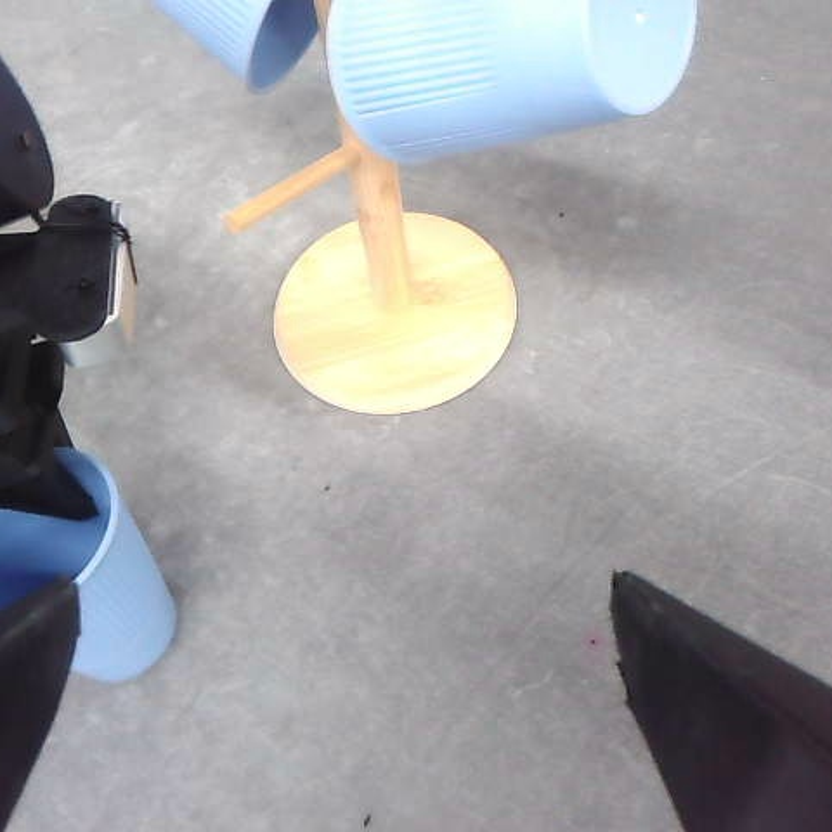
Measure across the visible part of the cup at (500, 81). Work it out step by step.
Actual size ≈ 12.1 cm
Edge pixels: (331, 81), (680, 81)
Size in the image = 680 - 331 = 349 px
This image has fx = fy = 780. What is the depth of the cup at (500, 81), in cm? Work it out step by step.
Distance from the camera = focal length × actual size / size in the image = 780 × 12.1 / 349 = 27.0 cm
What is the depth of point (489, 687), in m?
0.375
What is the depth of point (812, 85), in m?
0.543
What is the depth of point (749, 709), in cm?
8.7
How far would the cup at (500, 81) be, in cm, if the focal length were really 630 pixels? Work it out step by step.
Distance from the camera = focal length × actual size / size in the image = 630 × 12.1 / 349 = 21.8 cm
